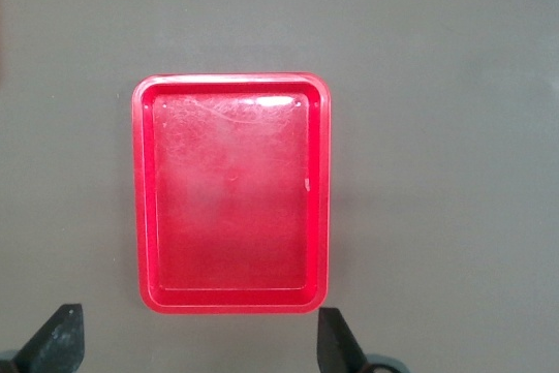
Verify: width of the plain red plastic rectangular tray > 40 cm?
no
